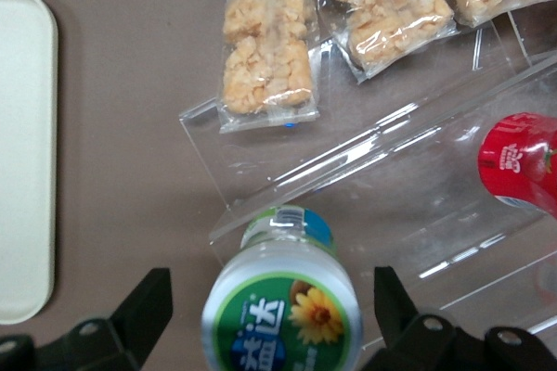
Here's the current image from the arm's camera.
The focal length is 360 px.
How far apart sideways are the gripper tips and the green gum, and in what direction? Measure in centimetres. 0.5 cm right
